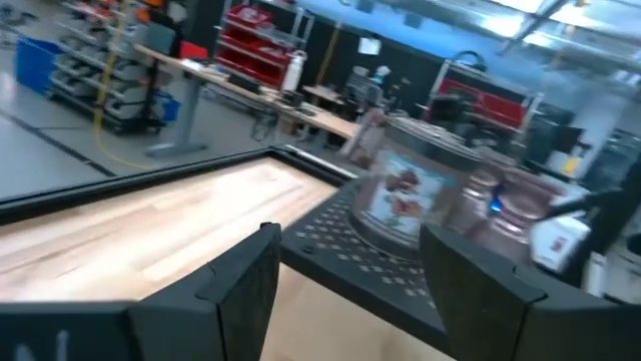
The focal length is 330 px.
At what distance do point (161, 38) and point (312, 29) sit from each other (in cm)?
256.9

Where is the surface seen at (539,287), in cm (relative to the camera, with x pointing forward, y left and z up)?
(6.3, -4.3, -2.0)

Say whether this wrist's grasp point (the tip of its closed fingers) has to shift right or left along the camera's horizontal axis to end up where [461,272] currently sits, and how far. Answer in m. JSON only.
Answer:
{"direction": "right", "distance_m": 0.024}

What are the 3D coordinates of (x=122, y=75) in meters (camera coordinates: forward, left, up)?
(2.655, 1.656, 0.892)

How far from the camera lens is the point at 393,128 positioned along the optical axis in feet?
0.78

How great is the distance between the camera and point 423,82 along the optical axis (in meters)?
4.26

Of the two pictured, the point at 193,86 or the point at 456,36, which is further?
the point at 456,36

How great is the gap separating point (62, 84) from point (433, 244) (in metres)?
3.73

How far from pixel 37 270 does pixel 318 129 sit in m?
2.06

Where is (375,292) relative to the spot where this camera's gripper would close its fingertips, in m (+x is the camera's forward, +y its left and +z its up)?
(0.080, -0.020, -0.044)

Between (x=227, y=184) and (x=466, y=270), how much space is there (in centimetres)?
55.4

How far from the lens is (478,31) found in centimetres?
420.8

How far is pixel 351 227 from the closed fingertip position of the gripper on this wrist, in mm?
149

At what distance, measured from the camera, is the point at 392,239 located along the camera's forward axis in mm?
237

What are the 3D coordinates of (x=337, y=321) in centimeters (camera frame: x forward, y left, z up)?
(35.9, -1.5, -15.2)

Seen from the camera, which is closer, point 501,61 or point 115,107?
point 115,107

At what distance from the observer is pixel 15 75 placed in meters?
3.05

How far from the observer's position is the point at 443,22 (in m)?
4.33

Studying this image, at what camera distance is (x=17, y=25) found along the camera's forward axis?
381.3 centimetres

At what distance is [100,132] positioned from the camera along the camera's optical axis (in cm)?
272.0

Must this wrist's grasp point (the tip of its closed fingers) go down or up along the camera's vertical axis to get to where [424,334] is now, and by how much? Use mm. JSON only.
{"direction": "down", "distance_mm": 66}

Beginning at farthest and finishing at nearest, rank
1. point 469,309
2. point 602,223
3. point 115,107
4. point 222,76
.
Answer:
point 115,107 → point 222,76 → point 602,223 → point 469,309

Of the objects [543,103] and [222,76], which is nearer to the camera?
[222,76]

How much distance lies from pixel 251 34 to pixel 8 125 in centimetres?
314.4

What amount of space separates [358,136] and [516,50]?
15.701 feet

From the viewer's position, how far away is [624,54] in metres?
3.67

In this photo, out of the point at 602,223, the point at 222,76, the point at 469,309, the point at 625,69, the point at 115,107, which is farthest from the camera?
the point at 625,69
